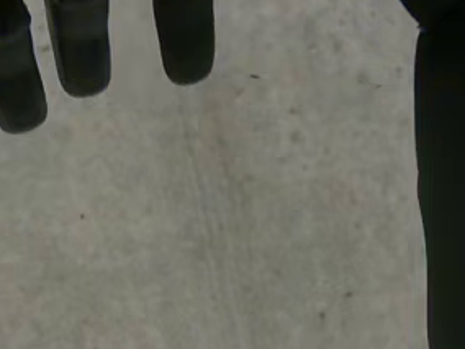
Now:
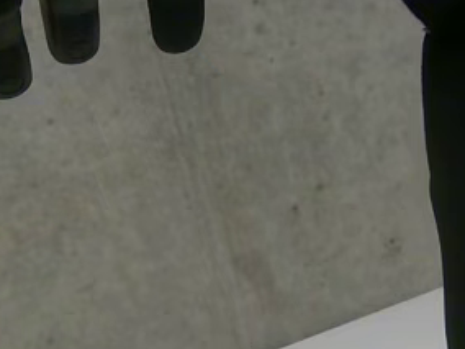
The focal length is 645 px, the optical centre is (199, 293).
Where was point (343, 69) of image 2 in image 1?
[376, 179]
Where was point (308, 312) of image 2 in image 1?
out of view
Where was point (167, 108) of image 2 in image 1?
[199, 209]
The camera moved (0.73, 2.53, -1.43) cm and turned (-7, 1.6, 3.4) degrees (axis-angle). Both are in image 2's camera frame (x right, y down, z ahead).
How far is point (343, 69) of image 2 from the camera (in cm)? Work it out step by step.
Same point in image 1: (376, 179)
Lens distortion: small
Corrected for the turn = (376, 179) rotated by (7, -1.6, -3.4) degrees = (352, 87)
Parallax in y = 87 - 69 = 18 px
Pixels from centre = 87 - 293 = -206 px
Depth = (focal length · move down - pixels from centre · move ahead) / parallax = (645 · 2.53 - (-206) · (-1.43)) / 18 = (1631.85 - 294.58) / 18 = 1337.27 / 18 = 74.3 cm
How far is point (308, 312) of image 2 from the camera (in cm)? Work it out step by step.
Same point in image 1: out of view, so can't triangulate
Depth ≈ 77.1 cm
